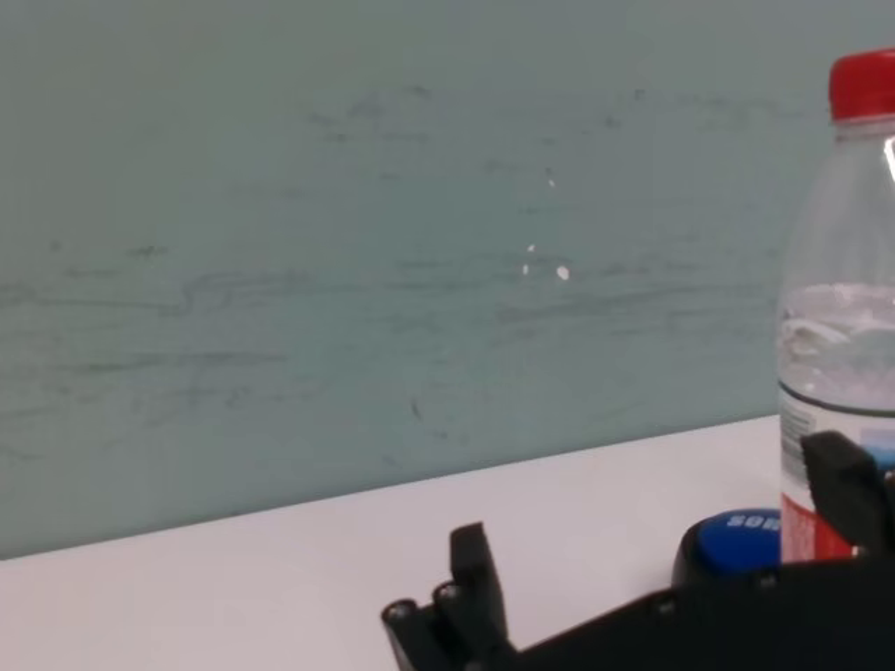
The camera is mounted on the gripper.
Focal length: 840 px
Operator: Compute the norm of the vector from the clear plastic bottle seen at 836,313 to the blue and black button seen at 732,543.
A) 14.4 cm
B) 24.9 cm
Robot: A) 14.4 cm
